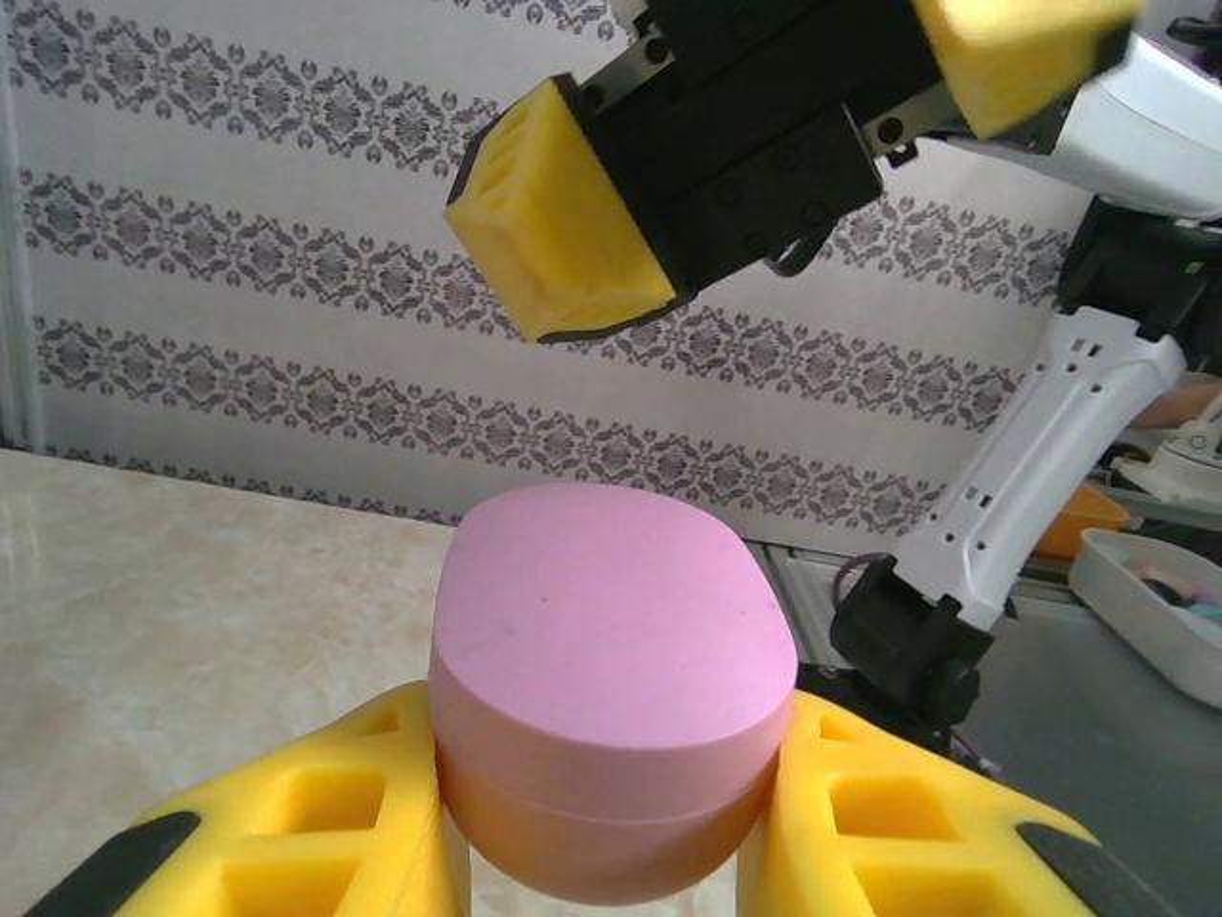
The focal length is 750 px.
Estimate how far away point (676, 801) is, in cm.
6.9
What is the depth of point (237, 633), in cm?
52.3
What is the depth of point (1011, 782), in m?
0.546
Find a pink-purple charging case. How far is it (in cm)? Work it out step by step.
Pixel: (613, 669)
Endpoints: (430, 675), (787, 716)
Apparent size = sqrt((787 - 430)**2 + (716 - 675)**2) = 359 px
Physical size ~ 3.6 cm
Depth = focal length * physical size / apparent size = 750 * 3.6 / 359 = 7.5 cm
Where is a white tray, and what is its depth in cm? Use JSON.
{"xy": [1177, 640], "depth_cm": 70.1}
